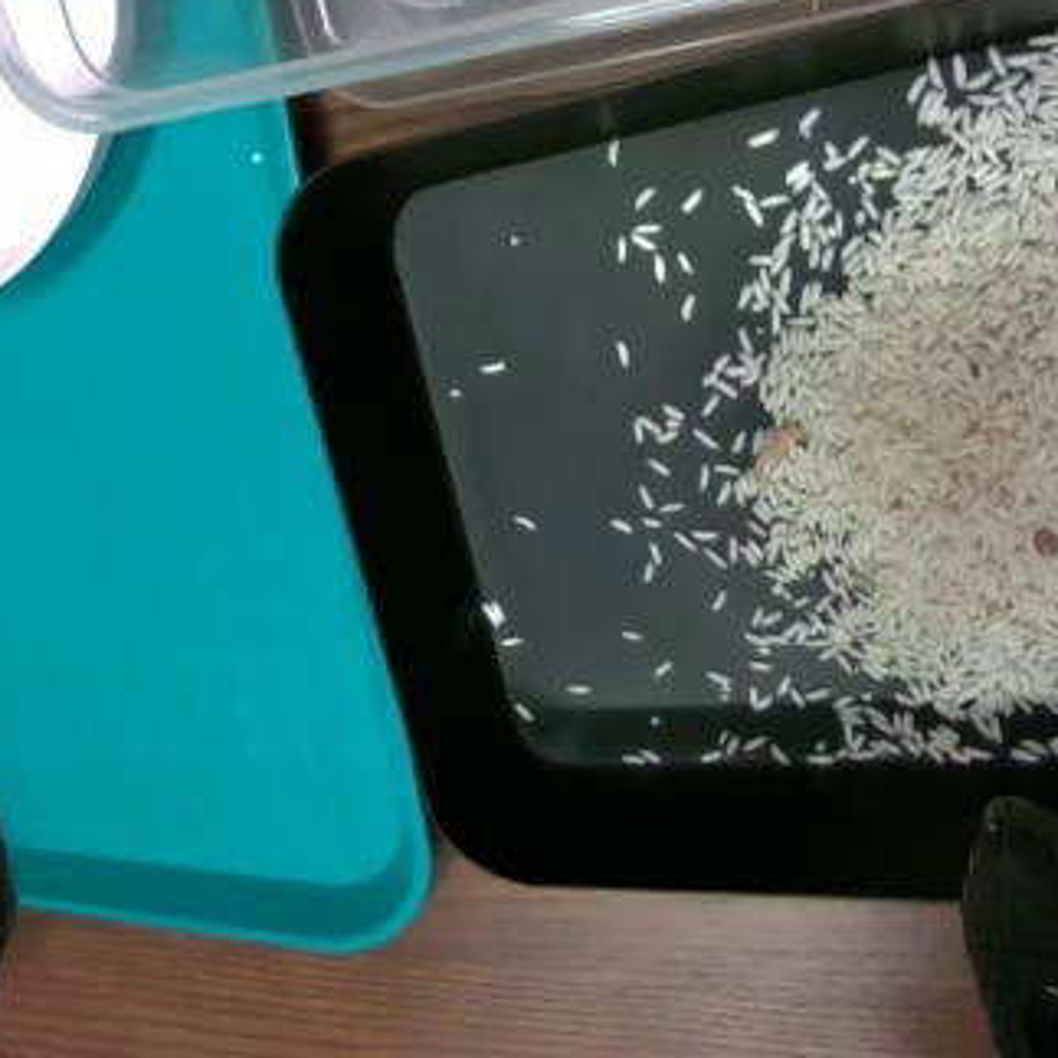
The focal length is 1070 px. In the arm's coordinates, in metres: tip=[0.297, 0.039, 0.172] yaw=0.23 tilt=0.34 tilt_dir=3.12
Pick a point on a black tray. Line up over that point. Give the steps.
Black tray: at (450, 273)
Going straight down, the gripper lands at: (732, 374)
Offset right in the image ≈ -0.072 m
Offset up in the image ≈ 0.019 m
Image right, in the arm's axes = (cos(yaw), sin(yaw)) = (cos(0.23), sin(0.23)) = (0.974, 0.228)
Image up, in the arm's axes = (-sin(yaw), cos(yaw)) = (-0.228, 0.974)
Move = offset right × image right + offset up × image up = -0.072 × (0.974, 0.228) + 0.019 × (-0.228, 0.974) = (-0.074, 0.002) m
New position = tip + move = (0.297, 0.039) + (-0.074, 0.002) = (0.223, 0.041) m
Length of the move = √((-0.074)² + 0.002²) = 0.074 m
Already lined up (within 0.02 m)? 0.074 ≥ 0.02, so no
